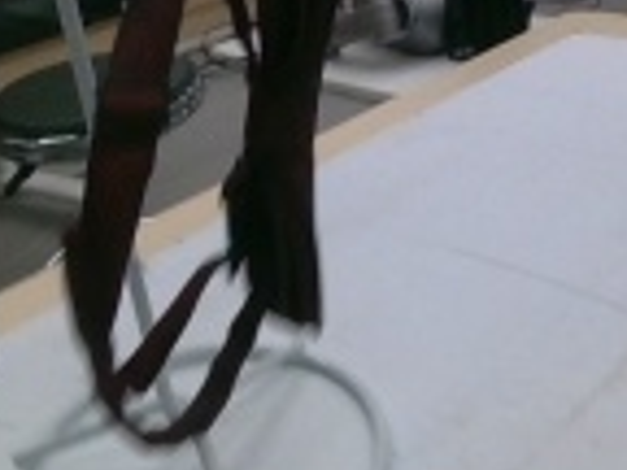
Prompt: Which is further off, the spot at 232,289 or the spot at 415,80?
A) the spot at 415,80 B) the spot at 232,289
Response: A) the spot at 415,80

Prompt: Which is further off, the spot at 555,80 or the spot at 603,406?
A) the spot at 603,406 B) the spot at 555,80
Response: B) the spot at 555,80

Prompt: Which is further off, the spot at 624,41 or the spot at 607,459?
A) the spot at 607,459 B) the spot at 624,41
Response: B) the spot at 624,41

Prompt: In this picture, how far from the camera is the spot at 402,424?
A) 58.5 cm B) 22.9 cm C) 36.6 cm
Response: C) 36.6 cm

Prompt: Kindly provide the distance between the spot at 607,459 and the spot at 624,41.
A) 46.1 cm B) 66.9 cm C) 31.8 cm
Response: A) 46.1 cm

